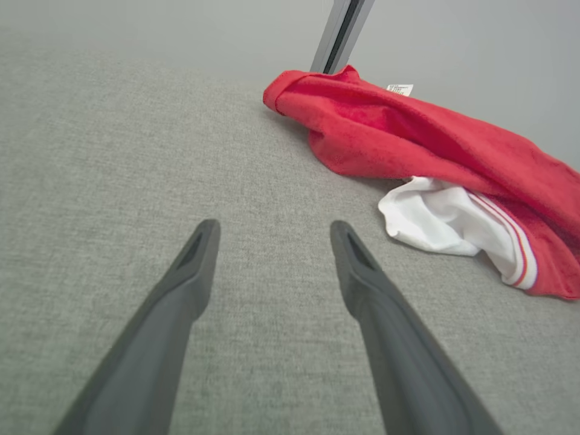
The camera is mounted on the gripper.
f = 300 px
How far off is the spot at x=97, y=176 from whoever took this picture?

roughly 15.3 cm

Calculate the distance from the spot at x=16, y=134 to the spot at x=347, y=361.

roughly 21.0 cm

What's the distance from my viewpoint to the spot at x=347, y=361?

roughly 12.7 cm

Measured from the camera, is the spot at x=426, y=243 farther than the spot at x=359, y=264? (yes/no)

yes

